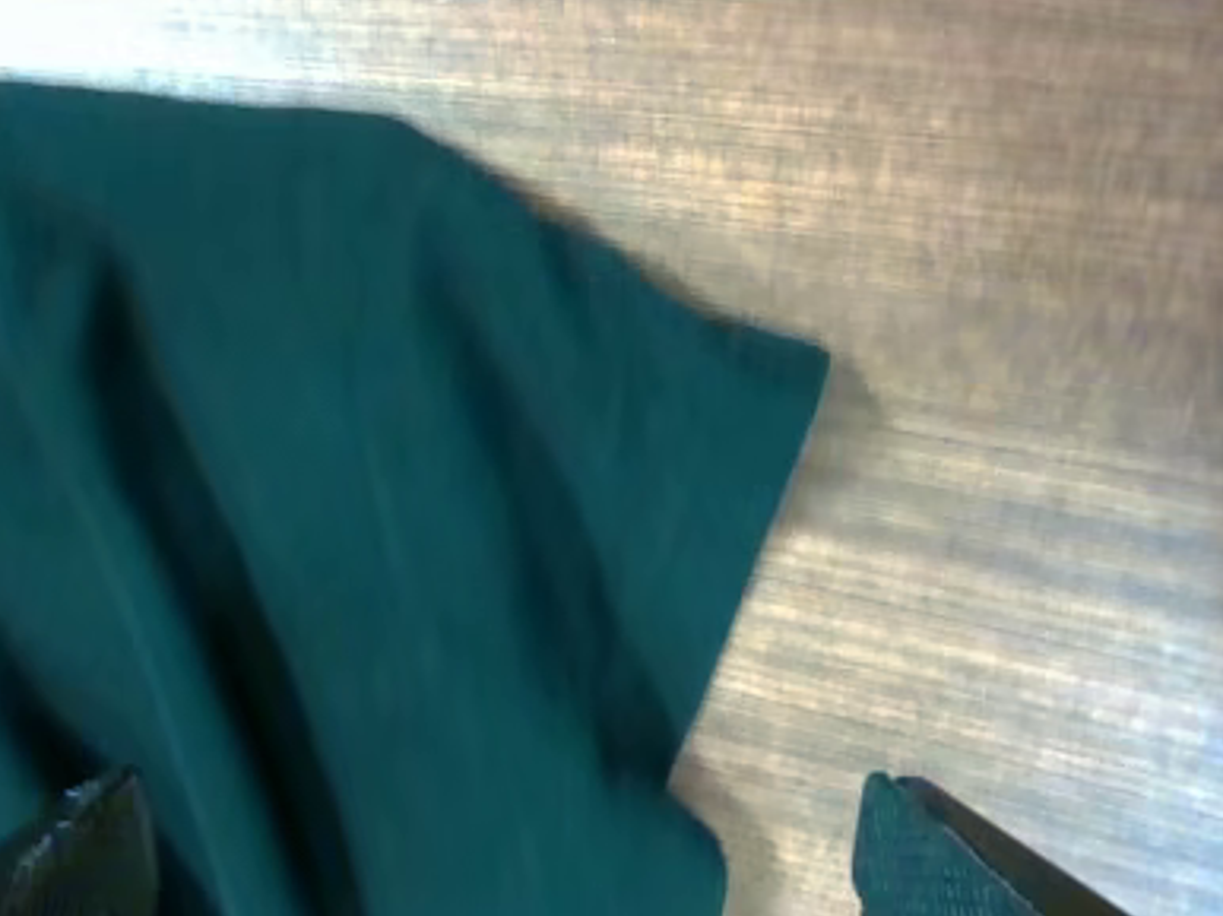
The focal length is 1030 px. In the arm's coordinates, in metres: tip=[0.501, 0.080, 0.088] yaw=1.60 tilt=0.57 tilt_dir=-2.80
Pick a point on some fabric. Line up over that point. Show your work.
Fabric: at (112, 435)
Where the gripper would land: (632, 695)
Error right in the picture ≈ -0.106 m
Error up in the picture ≈ 0.049 m
Picture right, in the arm's axes = (cos(yaw), sin(yaw)) = (cos(1.60), sin(1.60)) = (-0.029, 1.000)
Picture up, in the arm's axes = (-sin(yaw), cos(yaw)) = (-1.000, -0.029)
Move = error right × picture right + error up × picture up = -0.106 × (-0.029, 1.000) + 0.049 × (-1.000, -0.029) = (-0.046, -0.107) m
Goal = tip + move = (0.501, 0.080) + (-0.046, -0.107) = (0.455, -0.027) m
Length of the move = √((-0.046)² + (-0.107)²) = 0.116 m
Already lined up (within 0.02 m)? 0.116 ≥ 0.02, so no
